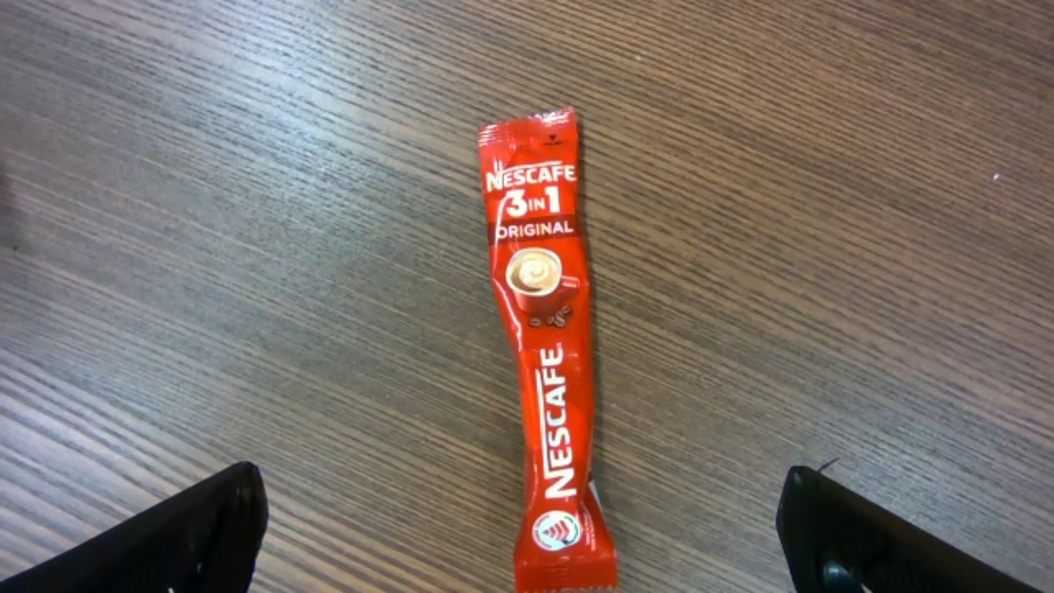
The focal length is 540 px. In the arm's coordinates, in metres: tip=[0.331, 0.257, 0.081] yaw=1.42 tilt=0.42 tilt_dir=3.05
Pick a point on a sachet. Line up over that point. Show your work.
Sachet: at (539, 356)
Going straight down, the gripper lands at: (529, 403)
Error right in the picture ≈ 0.003 m
Error up in the picture ≈ 0.015 m
Picture right, in the arm's axes = (cos(yaw), sin(yaw)) = (cos(1.42), sin(1.42)) = (0.150, 0.989)
Picture up, in the arm's axes = (-sin(yaw), cos(yaw)) = (-0.989, 0.150)
Move = error right * picture right + error up * picture up = 0.003 * (0.150, 0.989) + 0.015 * (-0.989, 0.150) = (-0.014, 0.005) m
Goal = tip + move = (0.331, 0.257) + (-0.014, 0.005) = (0.317, 0.262) m
Length of the move = sqrt((-0.014)^2 + 0.005^2) = 0.015 m
Lined up already (within 0.02 m)? 0.015 < 0.02, so yes
